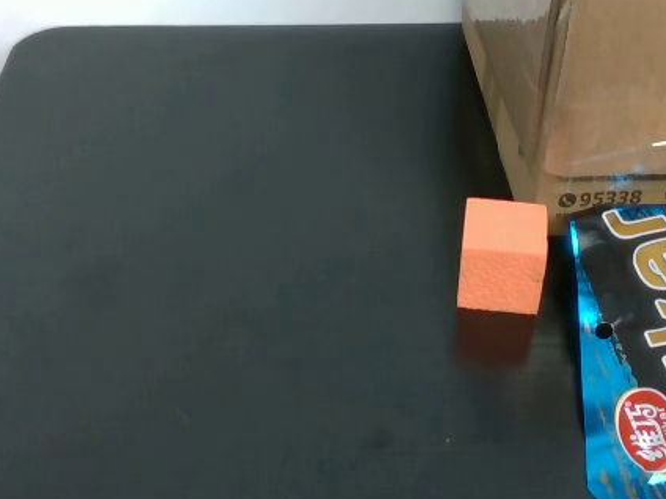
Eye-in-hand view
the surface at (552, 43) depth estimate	396mm
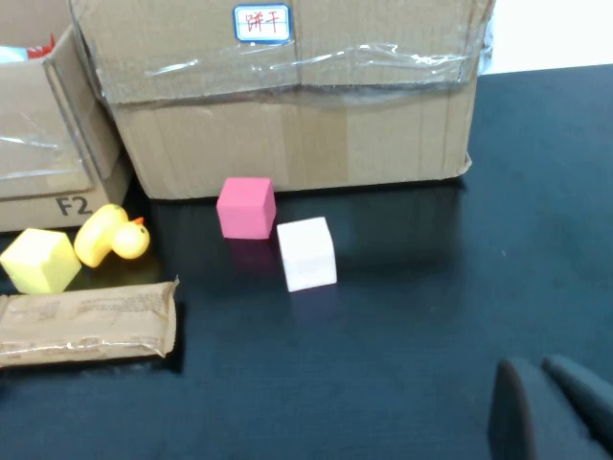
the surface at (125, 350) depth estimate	385mm
